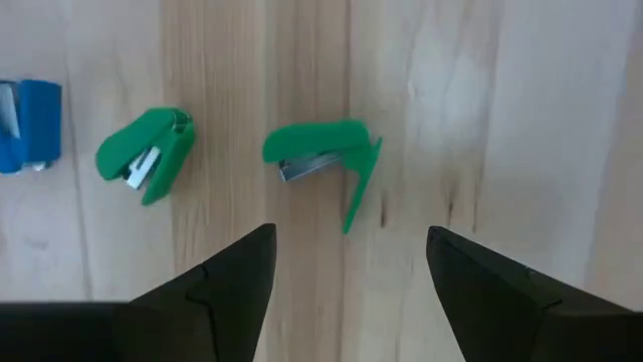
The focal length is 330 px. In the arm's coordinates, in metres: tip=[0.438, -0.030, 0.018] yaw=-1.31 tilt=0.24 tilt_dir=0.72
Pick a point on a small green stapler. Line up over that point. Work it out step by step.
Small green stapler: pixel (146, 150)
Going straight down, the gripper lands at: (356, 220)
Gap right in the image ≈ -0.082 m
Gap up in the image ≈ 0.028 m
Image right, in the arm's axes = (cos(yaw), sin(yaw)) = (cos(-1.31), sin(-1.31)) = (0.258, -0.966)
Image up, in the arm's axes = (-sin(yaw), cos(yaw)) = (0.966, 0.258)
Move = gap right × image right + gap up × image up = -0.082 × (0.258, -0.966) + 0.028 × (0.966, 0.258) = (0.006, 0.086) m
Goal = tip + move = (0.438, -0.030) + (0.006, 0.086) = (0.444, 0.056) m
Distance to move = √(0.006² + 0.086²) = 0.086 m
Already lined up (within 0.02 m)? 0.086 ≥ 0.02, so no
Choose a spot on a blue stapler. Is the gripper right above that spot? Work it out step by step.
Blue stapler: pixel (30, 97)
Going straight down, the gripper lands at: (356, 220)
Gap right in the image ≈ -0.130 m
Gap up in the image ≈ 0.049 m
Image right, in the arm's axes = (cos(yaw), sin(yaw)) = (cos(-1.31), sin(-1.31)) = (0.258, -0.966)
Image up, in the arm's axes = (-sin(yaw), cos(yaw)) = (0.966, 0.258)
Move = gap right × image right + gap up × image up = -0.130 × (0.258, -0.966) + 0.049 × (0.966, 0.258) = (0.014, 0.138) m
Goal = tip + move = (0.438, -0.030) + (0.014, 0.138) = (0.452, 0.108) m
Distance to move = √(0.014² + 0.138²) = 0.139 m
Lined up (within 0.02 m)? 0.139 ≥ 0.02, so no
